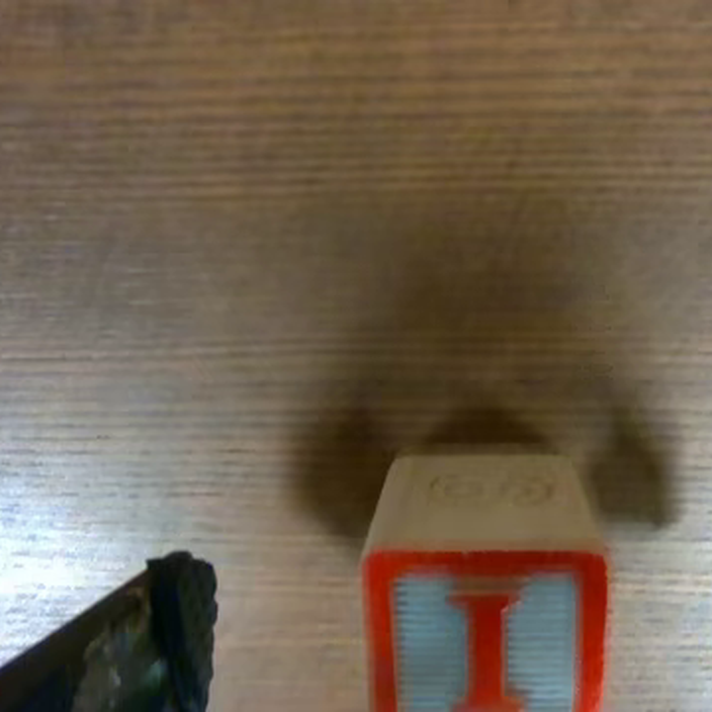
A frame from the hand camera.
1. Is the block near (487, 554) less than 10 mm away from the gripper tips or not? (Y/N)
N
